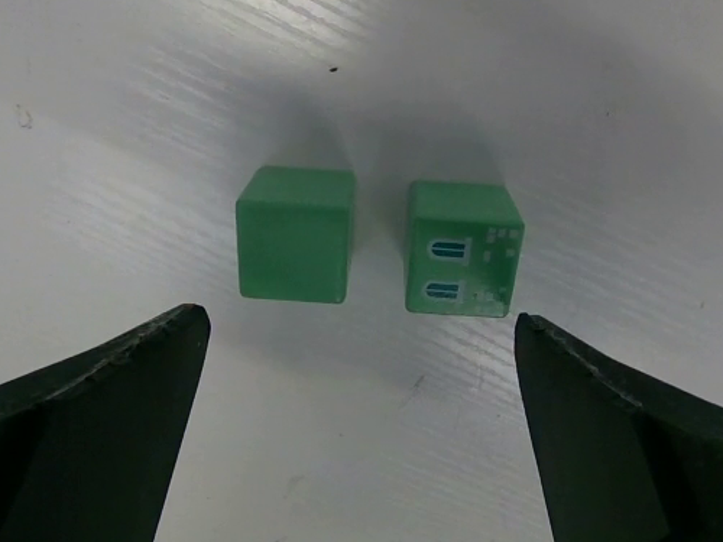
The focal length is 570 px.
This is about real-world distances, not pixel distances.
> What's the straight distance from the point at (566, 130) over to the point at (33, 110)? A rough figure will do.
~16 cm
> Find the depth of the point at (33, 110). A rough figure will do.
~17 cm
> What's the z-distance of the point at (389, 476) from the camera? A rough figure will do.
~23 cm
> What's the z-distance of the point at (174, 499) from the camera? A rough figure will do.
~24 cm
